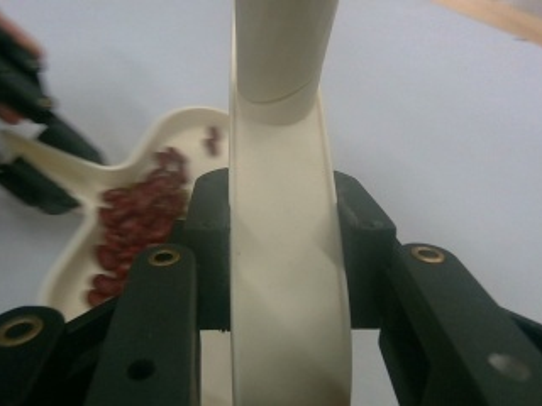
**does the hand brush near x=283, y=254 exceed 1 in in distance from the camera
True or false?**
true

**What distance separates the point at x=214, y=293 from the camera?**
3.1 in, roughly.

**please estimate depth for the pan near x=70, y=271**
Roughly 7.1 in.

**How far is it from the hand brush near x=283, y=254 over to the pan near x=70, y=271?**
Close to 5.7 in.

**Estimate the distance that separates the point at x=33, y=322 and the point at x=425, y=293.**
It comes to 2.6 in.

**At what distance from the camera does the point at x=117, y=153 appear?**
About 9.9 in from the camera.

